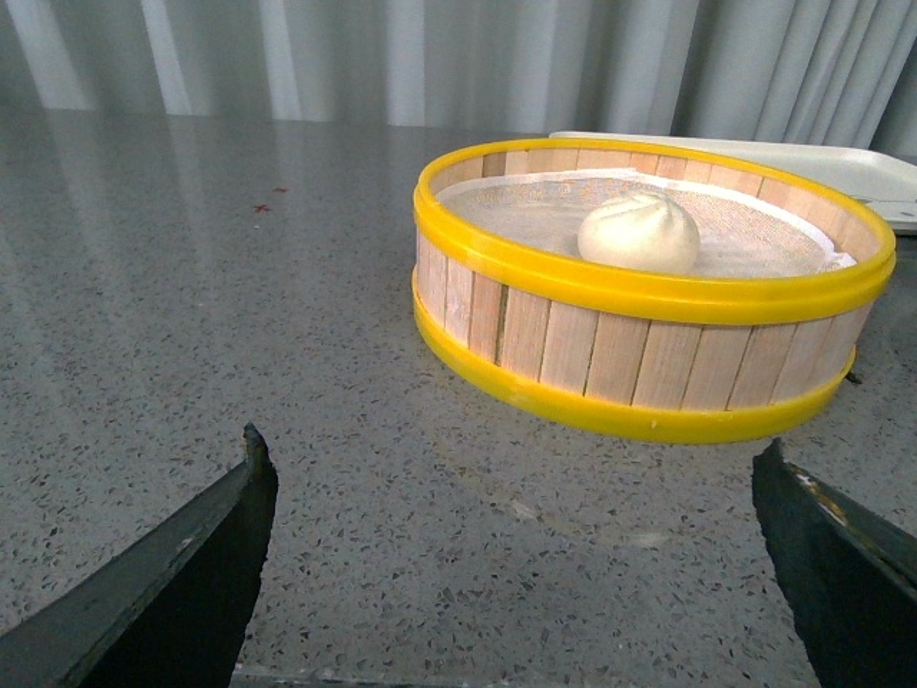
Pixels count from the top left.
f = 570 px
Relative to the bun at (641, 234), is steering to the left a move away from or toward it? away from
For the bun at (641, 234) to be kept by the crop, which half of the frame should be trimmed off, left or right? left
